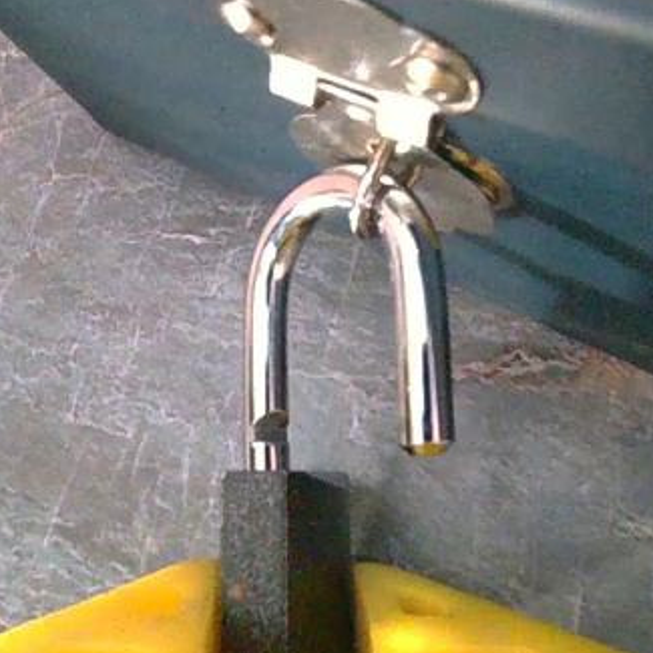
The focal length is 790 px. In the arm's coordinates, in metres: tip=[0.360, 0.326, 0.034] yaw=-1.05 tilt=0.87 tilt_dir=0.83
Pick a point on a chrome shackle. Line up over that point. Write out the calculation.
Chrome shackle: at (268, 314)
Going straight down, the gripper lands at: (296, 602)
Error right in the image ≈ 0.003 m
Error up in the image ≈ 0.029 m
Image right, in the arm's axes = (cos(yaw), sin(yaw)) = (cos(-1.05), sin(-1.05)) = (0.498, -0.867)
Image up, in the arm's axes = (-sin(yaw), cos(yaw)) = (0.867, 0.498)
Move = error right × image right + error up × image up = 0.003 × (0.498, -0.867) + 0.029 × (0.867, 0.498) = (0.027, 0.012) m
Target = tip + move = (0.360, 0.326) + (0.027, 0.012) = (0.387, 0.338) m
Distance to move = √(0.027² + 0.012²) = 0.030 m
Lined up already (within 0.02 m)? 0.030 ≥ 0.02, so no
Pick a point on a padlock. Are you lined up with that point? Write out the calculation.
Padlock: at (286, 517)
Going straight down, the gripper lands at: (296, 602)
Error right in the image ≈ 0.004 m
Error up in the image ≈ 0.008 m
Image right, in the arm's axes = (cos(yaw), sin(yaw)) = (cos(-1.05), sin(-1.05)) = (0.498, -0.867)
Image up, in the arm's axes = (-sin(yaw), cos(yaw)) = (0.867, 0.498)
Move = error right × image right + error up × image up = 0.004 × (0.498, -0.867) + 0.008 × (0.867, 0.498) = (0.009, 0.001) m
Target = tip + move = (0.360, 0.326) + (0.009, 0.001) = (0.369, 0.327) m
Distance to move = √(0.009² + 0.001²) = 0.009 m
Lined up (within 0.02 m)? 0.009 < 0.02, so yes
